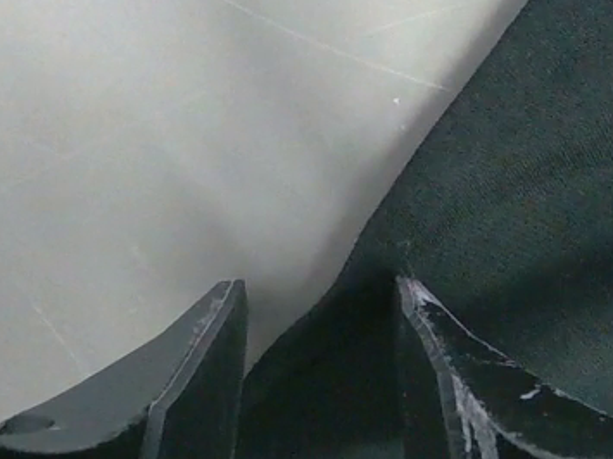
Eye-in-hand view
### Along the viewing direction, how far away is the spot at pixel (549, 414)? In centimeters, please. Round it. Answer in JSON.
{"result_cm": 8}

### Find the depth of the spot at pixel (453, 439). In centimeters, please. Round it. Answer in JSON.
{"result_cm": 8}

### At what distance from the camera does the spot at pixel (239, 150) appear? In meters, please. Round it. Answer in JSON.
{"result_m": 0.15}

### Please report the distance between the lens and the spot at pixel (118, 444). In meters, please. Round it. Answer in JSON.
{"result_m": 0.06}

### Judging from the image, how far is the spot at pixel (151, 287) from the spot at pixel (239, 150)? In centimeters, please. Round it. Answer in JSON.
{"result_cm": 4}

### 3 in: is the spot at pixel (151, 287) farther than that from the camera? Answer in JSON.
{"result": true}

